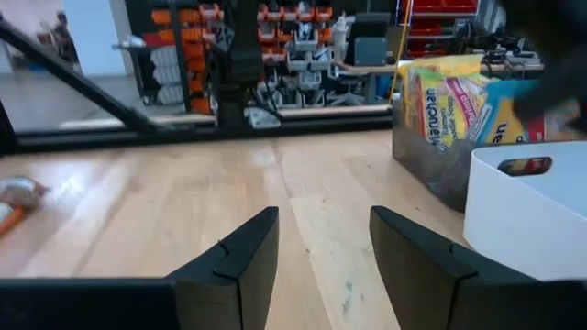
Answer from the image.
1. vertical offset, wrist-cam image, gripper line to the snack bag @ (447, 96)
Relative to where the jaws point in the wrist view, the snack bag @ (447, 96) is 0.6cm up.
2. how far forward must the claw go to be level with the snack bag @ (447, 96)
The fingertips would draw even with the snack bag @ (447, 96) after a forward move of 29.7cm.
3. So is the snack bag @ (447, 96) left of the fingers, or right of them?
The lateral correction needed for the snack bag @ (447, 96) is to the right.
